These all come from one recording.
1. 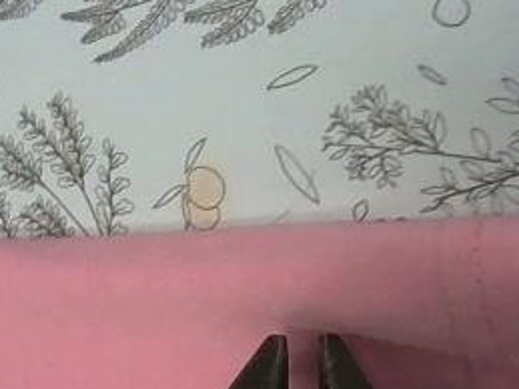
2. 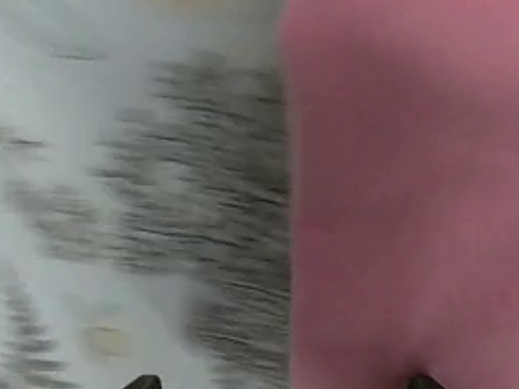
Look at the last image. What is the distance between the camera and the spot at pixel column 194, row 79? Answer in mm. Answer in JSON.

{"answer_mm": 131}

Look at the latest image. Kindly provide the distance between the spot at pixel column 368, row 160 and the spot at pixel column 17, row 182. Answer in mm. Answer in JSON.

{"answer_mm": 70}

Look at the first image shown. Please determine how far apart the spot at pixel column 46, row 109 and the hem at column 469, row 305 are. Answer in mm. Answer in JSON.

{"answer_mm": 107}

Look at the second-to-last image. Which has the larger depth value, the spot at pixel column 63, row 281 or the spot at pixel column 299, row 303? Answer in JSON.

{"answer": "spot at pixel column 63, row 281"}

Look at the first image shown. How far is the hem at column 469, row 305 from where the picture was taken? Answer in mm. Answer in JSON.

{"answer_mm": 137}

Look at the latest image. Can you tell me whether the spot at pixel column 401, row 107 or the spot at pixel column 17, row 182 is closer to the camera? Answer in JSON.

{"answer": "spot at pixel column 401, row 107"}

